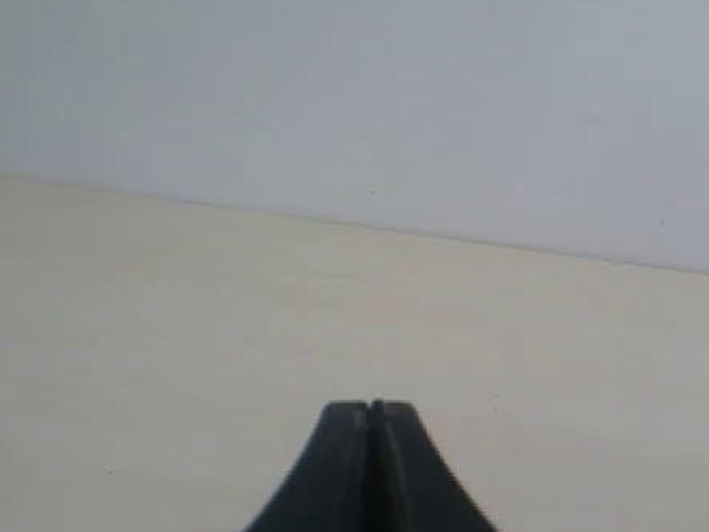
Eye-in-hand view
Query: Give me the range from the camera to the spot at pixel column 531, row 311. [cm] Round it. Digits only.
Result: 60
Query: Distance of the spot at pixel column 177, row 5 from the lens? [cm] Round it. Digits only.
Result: 62
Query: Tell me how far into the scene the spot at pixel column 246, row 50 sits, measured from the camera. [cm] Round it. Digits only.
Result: 63
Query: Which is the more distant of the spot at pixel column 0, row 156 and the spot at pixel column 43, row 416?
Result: spot at pixel column 0, row 156
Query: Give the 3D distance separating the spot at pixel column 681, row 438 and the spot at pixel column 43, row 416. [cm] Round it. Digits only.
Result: 37
